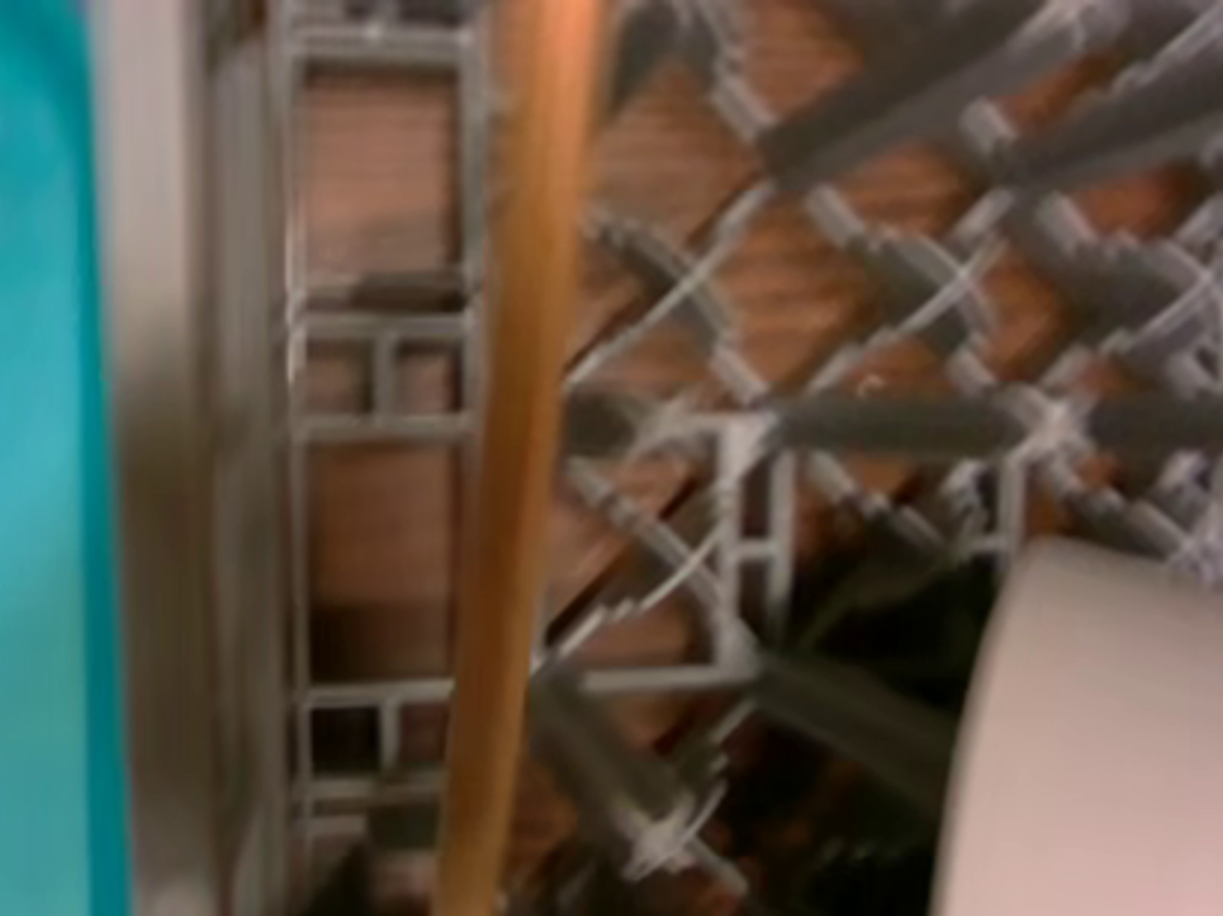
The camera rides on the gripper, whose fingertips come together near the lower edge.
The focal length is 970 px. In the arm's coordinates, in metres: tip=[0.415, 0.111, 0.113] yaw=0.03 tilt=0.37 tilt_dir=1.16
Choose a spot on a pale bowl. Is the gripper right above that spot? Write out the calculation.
Pale bowl: at (1182, 804)
Spot straight below the gripper: (390, 651)
Offset right in the image ≈ 0.088 m
Offset up in the image ≈ 0.000 m
Image right, in the arm's axes = (cos(yaw), sin(yaw)) = (cos(0.03), sin(0.03)) = (1.000, 0.030)
Image up, in the arm's axes = (-sin(yaw), cos(yaw)) = (-0.030, 1.000)
Move = offset right · image right + offset up · image up = 0.088 · (1.000, 0.030) + 0.000 · (-0.030, 1.000) = (0.088, 0.003) m
Goal = tip + move = (0.415, 0.111) + (0.088, 0.003) = (0.503, 0.114) m
Length of the move = √(0.088² + 0.003²) = 0.088 m
Lined up (within 0.02 m)? 0.088 ≥ 0.02, so no
